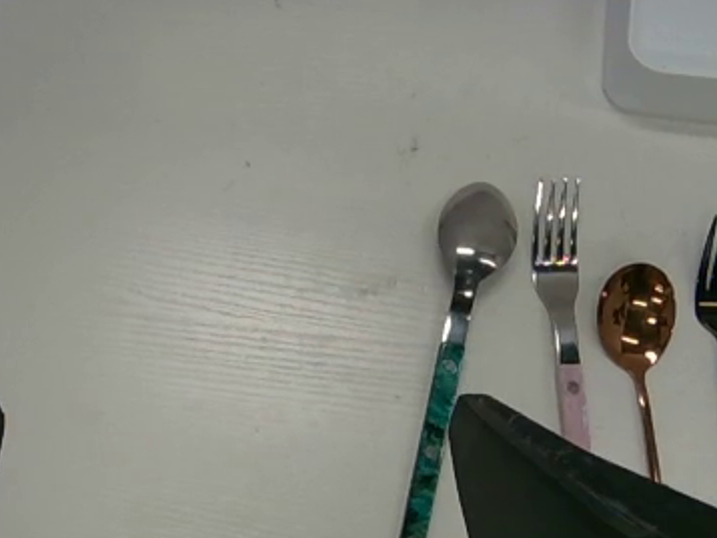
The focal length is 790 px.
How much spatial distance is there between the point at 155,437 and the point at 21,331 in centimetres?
9.9

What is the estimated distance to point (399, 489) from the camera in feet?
1.299

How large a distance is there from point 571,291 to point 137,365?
0.772ft

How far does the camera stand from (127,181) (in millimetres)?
447

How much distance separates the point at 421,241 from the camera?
17.41 inches

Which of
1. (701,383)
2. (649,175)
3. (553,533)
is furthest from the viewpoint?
(649,175)

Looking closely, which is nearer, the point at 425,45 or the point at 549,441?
the point at 549,441

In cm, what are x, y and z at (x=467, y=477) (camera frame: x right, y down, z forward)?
(1.9, 3.7, 14.1)

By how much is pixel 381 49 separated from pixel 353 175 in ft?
0.278

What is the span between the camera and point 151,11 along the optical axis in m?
0.487

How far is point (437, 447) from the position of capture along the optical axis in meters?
0.395

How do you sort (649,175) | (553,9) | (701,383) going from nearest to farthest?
(701,383)
(649,175)
(553,9)

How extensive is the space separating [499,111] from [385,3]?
0.099 meters

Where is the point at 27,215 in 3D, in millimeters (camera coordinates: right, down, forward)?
(-193, -32, 438)

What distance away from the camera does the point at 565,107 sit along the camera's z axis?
0.474 metres

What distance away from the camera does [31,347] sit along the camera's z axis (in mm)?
411

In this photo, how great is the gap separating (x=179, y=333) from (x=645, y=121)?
28.9cm

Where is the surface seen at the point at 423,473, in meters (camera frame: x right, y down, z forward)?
(0.032, 0.101, 0.390)

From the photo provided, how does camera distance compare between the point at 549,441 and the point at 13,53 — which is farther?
the point at 13,53

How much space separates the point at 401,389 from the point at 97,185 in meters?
0.210

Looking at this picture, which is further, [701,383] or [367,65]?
[367,65]

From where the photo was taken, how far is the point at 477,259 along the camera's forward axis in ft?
1.393

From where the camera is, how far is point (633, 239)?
44.8 cm
